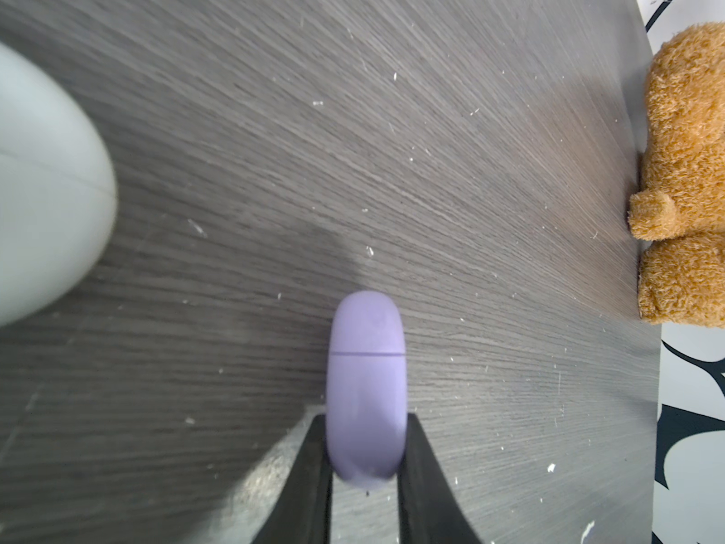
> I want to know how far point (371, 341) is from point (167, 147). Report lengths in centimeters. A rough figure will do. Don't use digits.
Seven centimetres
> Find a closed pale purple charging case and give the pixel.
(365, 376)
